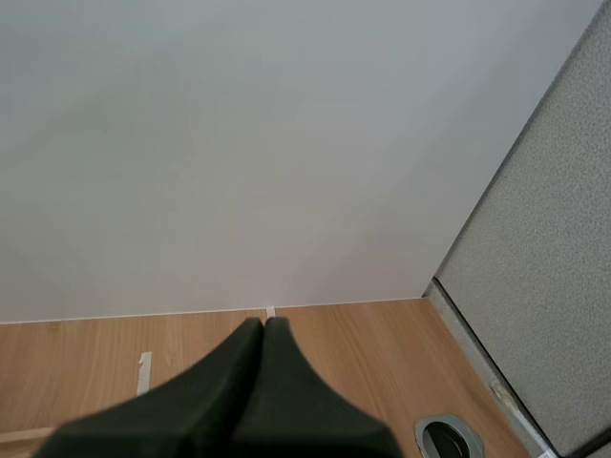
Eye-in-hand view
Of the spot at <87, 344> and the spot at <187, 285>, the spot at <87, 344> is lower.
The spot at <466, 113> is 0.32 m above the tabletop.
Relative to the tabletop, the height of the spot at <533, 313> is 0.14 m.
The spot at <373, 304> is 0.00 m above the tabletop.
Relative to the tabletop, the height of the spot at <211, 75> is 0.33 m.
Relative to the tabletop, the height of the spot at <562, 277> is 0.20 m.
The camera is 0.42 m above the tabletop.
